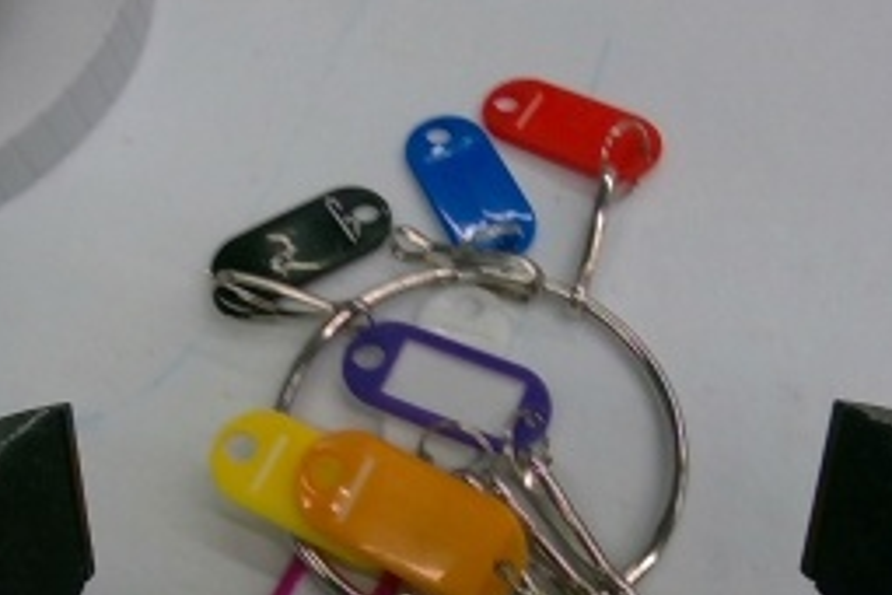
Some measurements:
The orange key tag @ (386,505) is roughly 0.9 inches across.
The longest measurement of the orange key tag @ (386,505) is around 1.8 inches.
